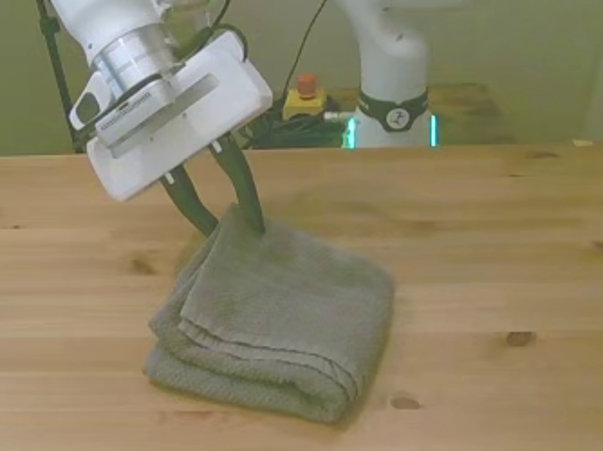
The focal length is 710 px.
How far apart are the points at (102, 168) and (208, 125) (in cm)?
12.8
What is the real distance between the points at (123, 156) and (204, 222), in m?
0.106
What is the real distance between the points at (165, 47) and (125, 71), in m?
0.045
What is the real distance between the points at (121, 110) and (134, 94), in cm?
2.8
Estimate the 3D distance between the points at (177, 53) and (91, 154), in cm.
13.6
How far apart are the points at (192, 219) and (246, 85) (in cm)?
14.8
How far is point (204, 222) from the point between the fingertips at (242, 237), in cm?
4.0
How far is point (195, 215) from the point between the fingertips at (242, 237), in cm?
5.1
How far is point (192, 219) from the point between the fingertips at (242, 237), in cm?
5.4
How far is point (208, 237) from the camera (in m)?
0.709
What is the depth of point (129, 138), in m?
0.710
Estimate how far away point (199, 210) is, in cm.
71.2
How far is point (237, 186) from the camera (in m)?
0.688
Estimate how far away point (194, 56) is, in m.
0.668
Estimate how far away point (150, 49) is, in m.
0.668
